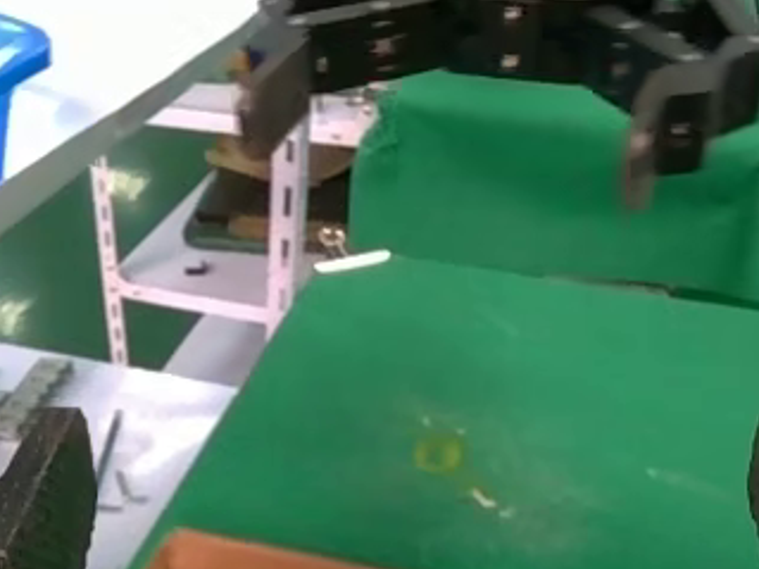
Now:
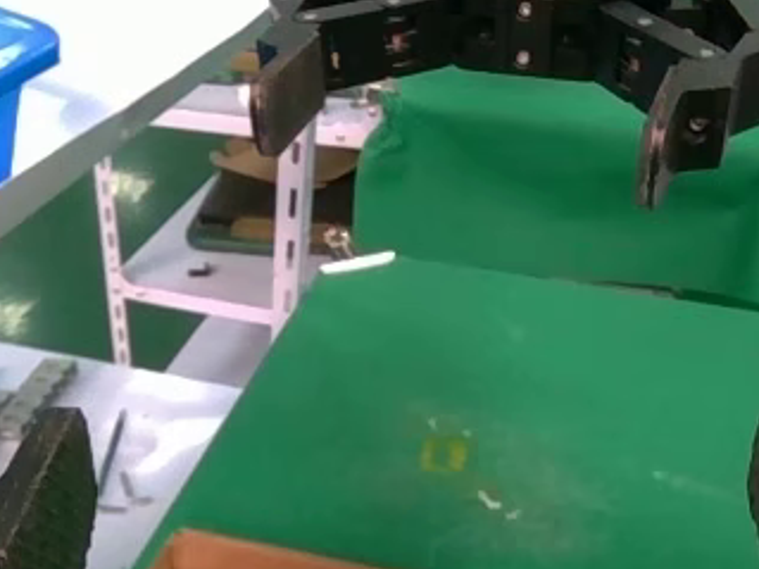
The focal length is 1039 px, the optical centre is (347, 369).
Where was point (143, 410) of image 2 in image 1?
[140, 410]
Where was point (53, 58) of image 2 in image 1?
[44, 61]
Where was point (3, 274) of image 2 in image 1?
[0, 274]
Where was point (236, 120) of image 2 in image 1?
[230, 120]
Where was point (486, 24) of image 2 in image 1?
[473, 28]
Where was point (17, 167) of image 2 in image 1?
[10, 170]
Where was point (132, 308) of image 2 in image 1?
[128, 307]
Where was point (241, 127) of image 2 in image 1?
[234, 128]
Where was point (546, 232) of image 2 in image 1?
[541, 229]
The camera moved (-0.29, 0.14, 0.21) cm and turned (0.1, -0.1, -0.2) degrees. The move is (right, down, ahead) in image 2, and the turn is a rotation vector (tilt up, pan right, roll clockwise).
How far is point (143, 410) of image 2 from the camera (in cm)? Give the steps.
Match in image 1: (140, 410)
Lens distortion: small
Corrected for the turn = (140, 410) rotated by (-0.1, 0.1, 0.2) degrees = (142, 411)
Shift in x = 142 - 143 = -1 px, too small to triangulate
Depth: about 96.3 cm
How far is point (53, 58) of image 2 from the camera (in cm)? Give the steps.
Match in image 1: (44, 61)
Lens distortion: small
Corrected for the turn = (44, 61) rotated by (-0.1, 0.1, 0.2) degrees = (47, 62)
Shift in x = 47 - 53 = -6 px, too small to triangulate
Depth: about 42.5 cm
